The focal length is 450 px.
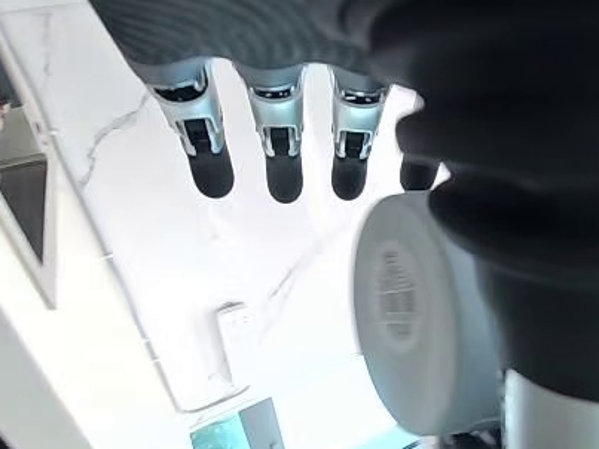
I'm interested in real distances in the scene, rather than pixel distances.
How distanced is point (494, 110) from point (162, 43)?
7.0 cm

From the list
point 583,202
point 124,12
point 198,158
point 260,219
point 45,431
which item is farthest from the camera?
point 260,219

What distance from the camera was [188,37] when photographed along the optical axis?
0.304 feet

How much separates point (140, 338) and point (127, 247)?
6.72 inches

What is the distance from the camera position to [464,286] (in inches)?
4.70

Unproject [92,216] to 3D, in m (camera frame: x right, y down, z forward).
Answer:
(-0.298, -0.011, 0.710)

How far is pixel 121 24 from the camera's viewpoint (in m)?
0.095

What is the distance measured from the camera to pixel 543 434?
61mm

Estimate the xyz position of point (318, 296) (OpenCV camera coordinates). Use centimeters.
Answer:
(4.2, 15.4, 96.3)

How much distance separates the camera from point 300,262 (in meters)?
0.901

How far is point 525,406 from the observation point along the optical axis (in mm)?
63

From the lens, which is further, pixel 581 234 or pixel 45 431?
pixel 45 431

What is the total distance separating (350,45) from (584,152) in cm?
5.4

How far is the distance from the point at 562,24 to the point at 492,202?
21mm

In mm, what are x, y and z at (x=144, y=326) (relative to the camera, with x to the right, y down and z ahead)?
(-265, 178, 823)

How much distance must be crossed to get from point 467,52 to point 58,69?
0.671 m

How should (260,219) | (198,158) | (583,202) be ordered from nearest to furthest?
(583,202) → (198,158) → (260,219)

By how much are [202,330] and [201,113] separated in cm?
78.5

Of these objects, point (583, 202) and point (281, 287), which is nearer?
point (583, 202)

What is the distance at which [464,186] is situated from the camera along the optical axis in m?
0.060

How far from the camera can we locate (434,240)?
0.125 m

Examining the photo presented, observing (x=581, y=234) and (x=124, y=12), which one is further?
(x=124, y=12)

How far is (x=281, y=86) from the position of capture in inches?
5.44
